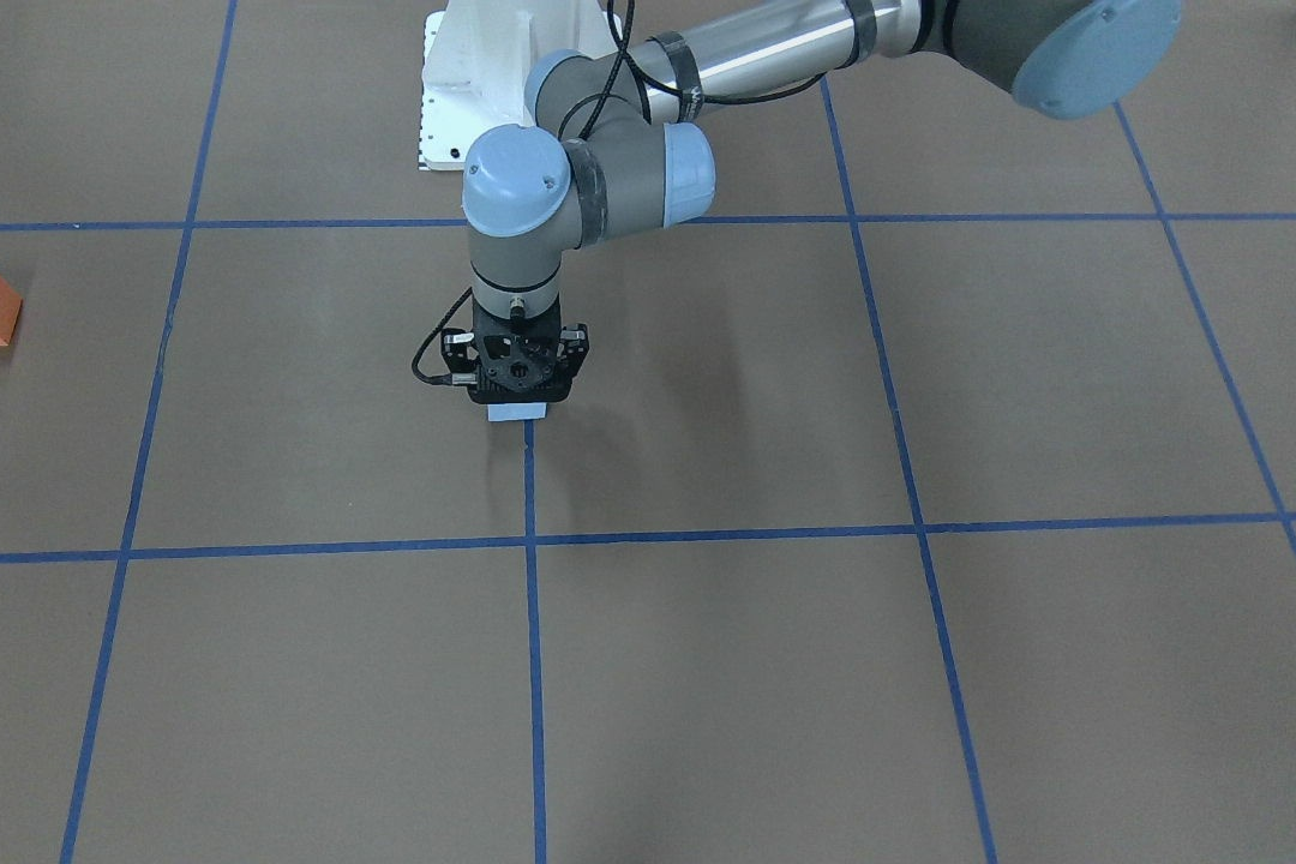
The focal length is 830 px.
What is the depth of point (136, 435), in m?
0.857
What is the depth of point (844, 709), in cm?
77.9
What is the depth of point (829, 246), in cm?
100.7
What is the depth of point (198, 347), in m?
0.904
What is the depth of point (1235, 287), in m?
1.011
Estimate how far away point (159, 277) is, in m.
0.935
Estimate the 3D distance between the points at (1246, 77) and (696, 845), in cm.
127.5
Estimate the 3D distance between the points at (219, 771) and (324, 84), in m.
0.824
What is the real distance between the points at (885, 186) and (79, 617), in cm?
102.0
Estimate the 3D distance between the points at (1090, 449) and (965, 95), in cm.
52.1
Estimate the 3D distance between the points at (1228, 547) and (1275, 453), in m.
0.144
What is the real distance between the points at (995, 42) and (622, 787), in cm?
72.6
